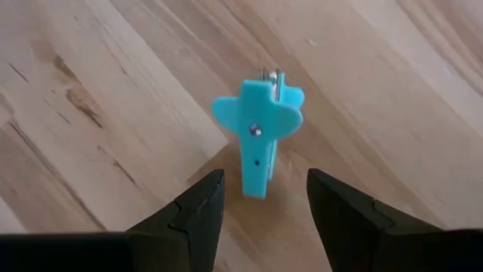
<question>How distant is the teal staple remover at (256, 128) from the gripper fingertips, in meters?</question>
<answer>0.029 meters</answer>
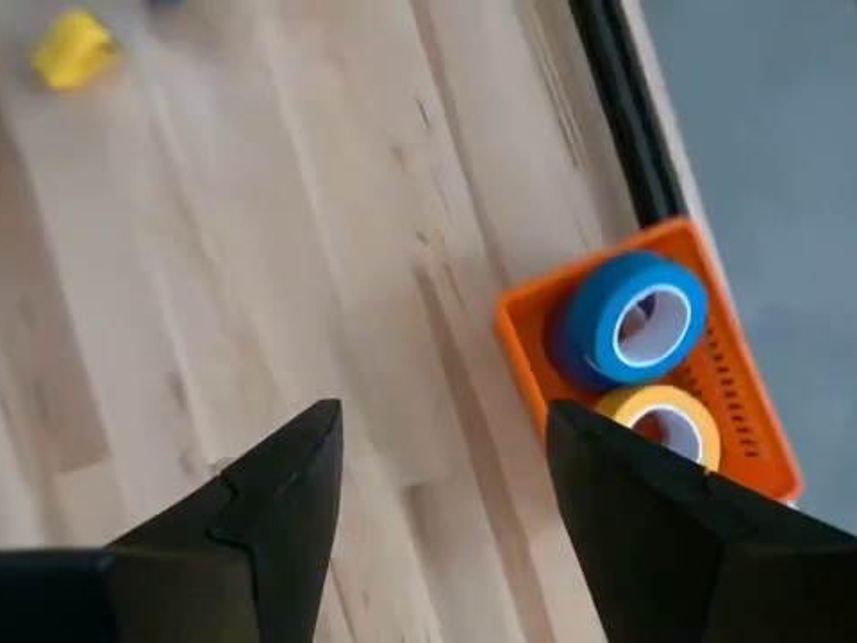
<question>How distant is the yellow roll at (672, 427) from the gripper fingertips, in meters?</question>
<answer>0.219 meters</answer>
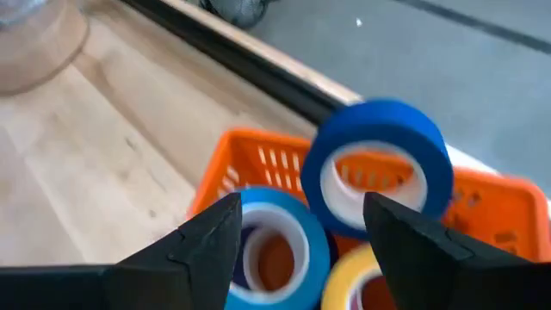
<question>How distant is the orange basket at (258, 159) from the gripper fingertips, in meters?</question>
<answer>0.059 meters</answer>
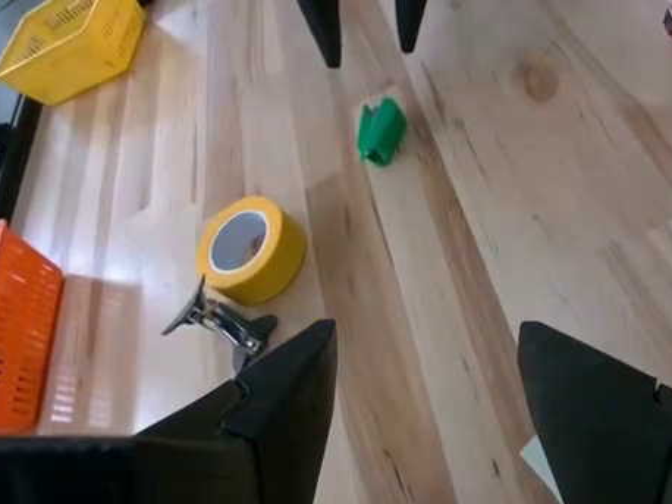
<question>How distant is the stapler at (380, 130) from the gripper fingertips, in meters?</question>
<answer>0.200 meters</answer>
